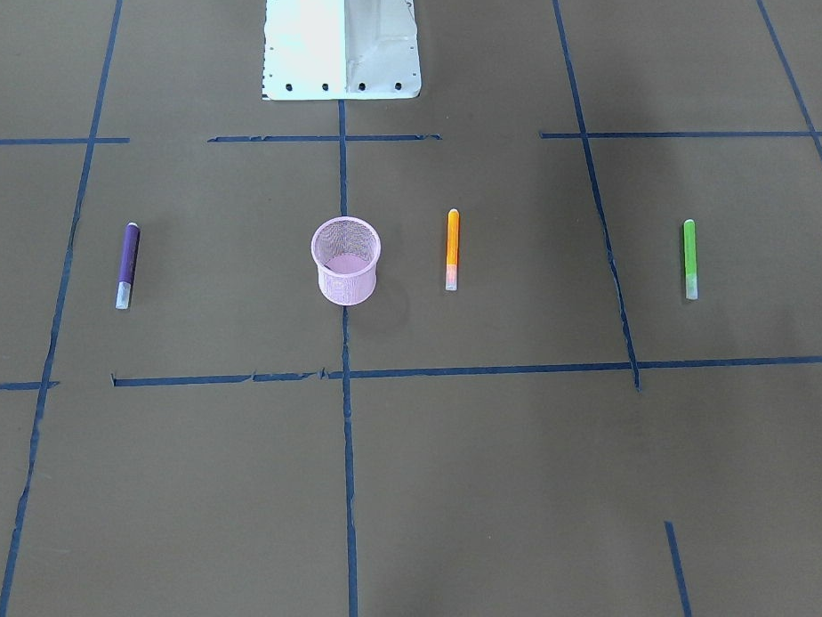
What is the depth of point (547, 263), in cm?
92.0
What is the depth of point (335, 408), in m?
0.81
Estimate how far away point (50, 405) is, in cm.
80.4
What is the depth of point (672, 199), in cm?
97.3
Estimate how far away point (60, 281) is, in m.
0.87
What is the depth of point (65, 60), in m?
1.03
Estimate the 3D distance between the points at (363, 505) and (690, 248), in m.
0.61
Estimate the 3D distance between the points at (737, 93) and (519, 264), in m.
0.54
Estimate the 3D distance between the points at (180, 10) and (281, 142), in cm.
34.6
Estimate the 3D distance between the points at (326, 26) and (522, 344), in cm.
58.4
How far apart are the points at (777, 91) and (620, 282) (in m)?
0.50
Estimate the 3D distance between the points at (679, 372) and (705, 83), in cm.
54.7
